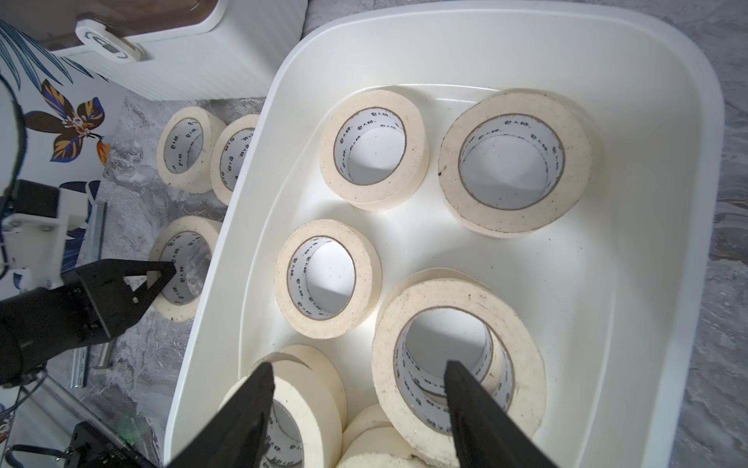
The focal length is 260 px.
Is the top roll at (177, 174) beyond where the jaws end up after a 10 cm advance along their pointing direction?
Yes.
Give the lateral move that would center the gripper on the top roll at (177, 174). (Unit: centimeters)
27 cm to the left.
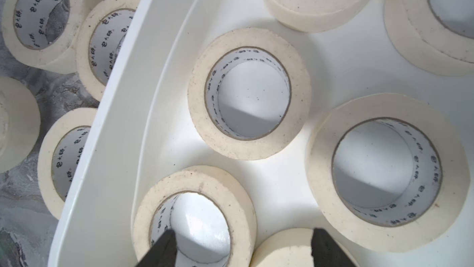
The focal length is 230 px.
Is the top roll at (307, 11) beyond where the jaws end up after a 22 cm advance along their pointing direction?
No.
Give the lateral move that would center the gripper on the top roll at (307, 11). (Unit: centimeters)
5 cm to the right.
